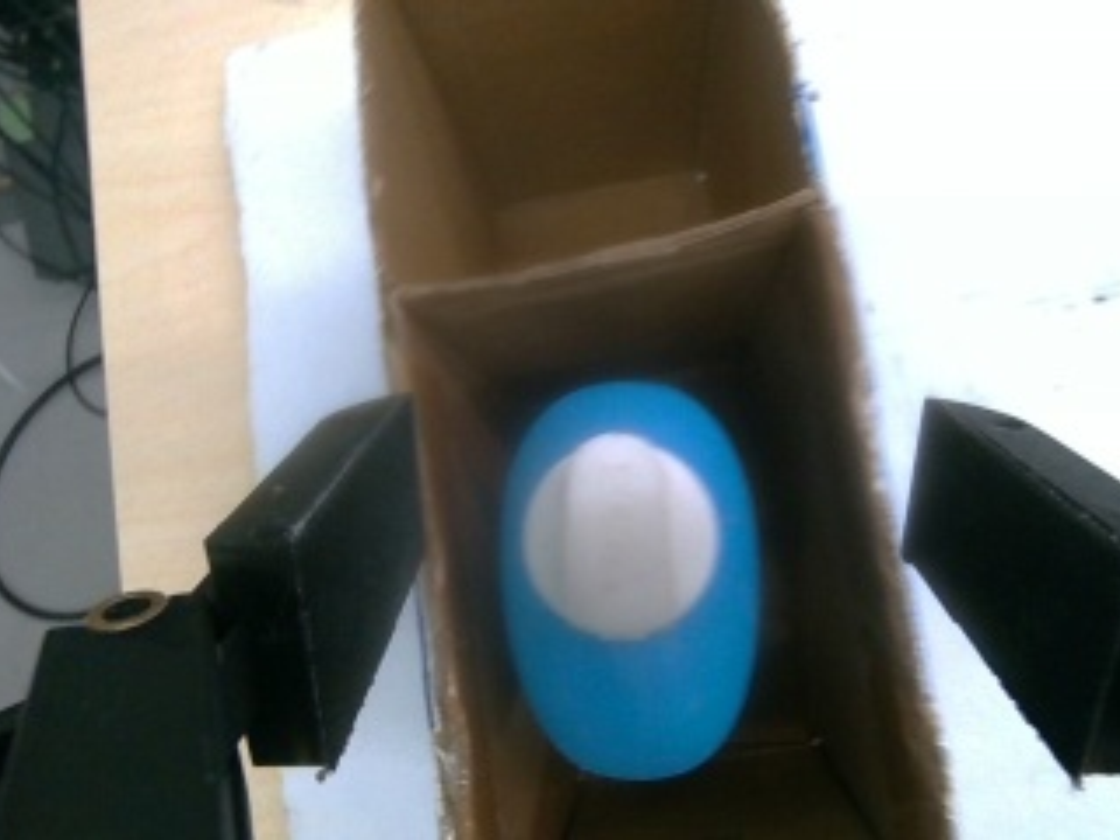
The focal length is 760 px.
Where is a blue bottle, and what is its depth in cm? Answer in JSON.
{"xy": [631, 579], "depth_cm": 12.6}
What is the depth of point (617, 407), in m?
0.153
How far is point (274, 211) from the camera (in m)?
0.366
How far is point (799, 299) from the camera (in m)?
0.184
